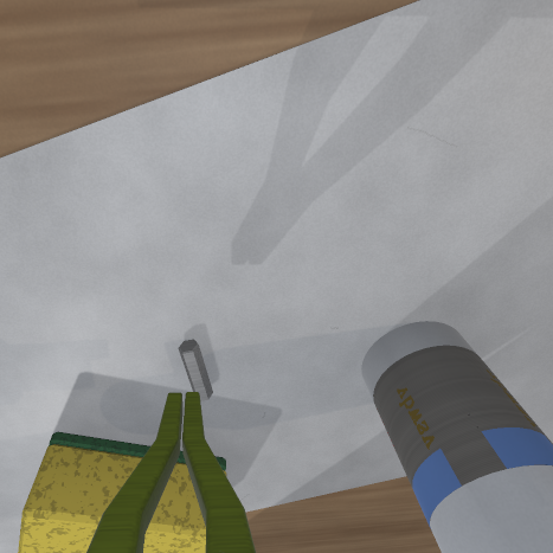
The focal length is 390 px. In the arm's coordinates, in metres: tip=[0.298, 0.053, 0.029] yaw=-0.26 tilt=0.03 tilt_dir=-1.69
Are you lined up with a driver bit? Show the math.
Driver bit: pixel (195, 368)
Where the gripper would land: (188, 337)
Offset right in the picture: about 0.003 m
Offset up in the picture: about -0.011 m
Picture right, in the arm's axes = (cos(yaw), sin(yaw)) = (cos(-0.26), sin(-0.26)) = (0.966, -0.257)
Picture up, in the arm's axes = (-sin(yaw), cos(yaw)) = (0.257, 0.966)
Move = offset right * picture right + offset up * picture up = 0.003 * (0.966, -0.257) + (-0.011) * (0.257, 0.966) = (0.000, -0.011) m
Target = tip + move = (0.298, 0.053) + (0.000, -0.011) = (0.298, 0.042) m
Distance to move = sqrt(0.000^2 + (-0.011)^2) = 0.011 m
Lined up (within 0.02 m)? 0.011 < 0.02, so yes
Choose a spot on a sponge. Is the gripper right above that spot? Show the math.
Sponge: pixel (90, 487)
Where the gripper would land: (188, 337)
Offset right in the picture: about -0.045 m
Offset up in the picture: about -0.064 m
Picture right, in the arm's axes = (cos(yaw), sin(yaw)) = (cos(-0.26), sin(-0.26)) = (0.966, -0.257)
Picture up, in the arm's axes = (-sin(yaw), cos(yaw)) = (0.257, 0.966)
Move = offset right * picture right + offset up * picture up = -0.045 * (0.966, -0.257) + (-0.064) * (0.257, 0.966) = (-0.060, -0.050) m
Target = tip + move = (0.298, 0.053) + (-0.060, -0.050) = (0.238, 0.003) m
Distance to move = sqrt((-0.060)^2 + (-0.050)^2) = 0.078 m
Lined up (within 0.02 m)? 0.078 >= 0.02, so no
